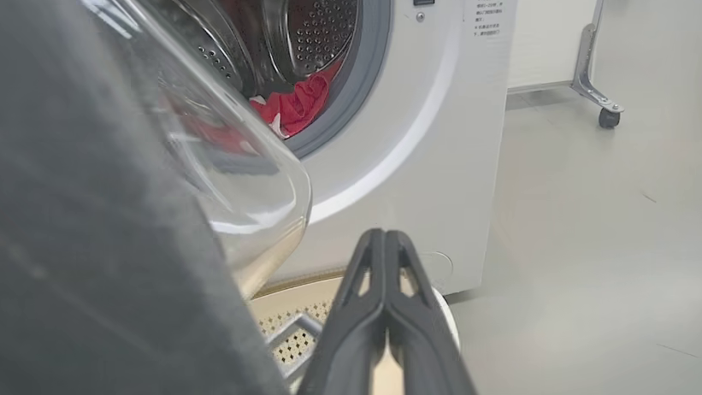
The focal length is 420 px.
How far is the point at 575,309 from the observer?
0.647 m

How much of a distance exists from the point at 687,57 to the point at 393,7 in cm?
163.9

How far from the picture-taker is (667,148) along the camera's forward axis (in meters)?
0.994

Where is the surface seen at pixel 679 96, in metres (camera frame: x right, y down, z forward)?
(1.022, -0.316, 1.220)

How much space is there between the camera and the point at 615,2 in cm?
215.1

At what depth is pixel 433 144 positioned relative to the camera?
0.487 meters

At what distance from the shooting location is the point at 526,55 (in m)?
1.108

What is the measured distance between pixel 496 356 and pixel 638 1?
244.9cm

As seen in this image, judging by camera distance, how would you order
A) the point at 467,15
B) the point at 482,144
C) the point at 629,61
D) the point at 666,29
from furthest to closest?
the point at 666,29, the point at 629,61, the point at 482,144, the point at 467,15

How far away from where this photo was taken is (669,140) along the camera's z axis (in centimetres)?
102.0

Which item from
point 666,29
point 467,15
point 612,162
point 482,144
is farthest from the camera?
point 666,29

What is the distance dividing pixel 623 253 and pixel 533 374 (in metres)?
0.327

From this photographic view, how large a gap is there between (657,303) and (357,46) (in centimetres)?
62.2

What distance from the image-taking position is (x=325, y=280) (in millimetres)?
564

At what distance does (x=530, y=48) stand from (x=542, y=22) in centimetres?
7.0

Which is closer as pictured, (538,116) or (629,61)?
(538,116)

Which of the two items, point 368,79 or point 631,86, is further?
point 631,86

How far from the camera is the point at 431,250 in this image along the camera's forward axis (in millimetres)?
588

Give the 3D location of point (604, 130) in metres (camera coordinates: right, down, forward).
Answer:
(0.691, -0.182, 1.091)

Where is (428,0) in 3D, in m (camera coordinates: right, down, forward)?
(0.078, -0.195, 0.409)

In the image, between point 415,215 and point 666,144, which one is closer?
point 415,215

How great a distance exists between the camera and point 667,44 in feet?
5.228

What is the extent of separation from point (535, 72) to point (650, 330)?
783 millimetres
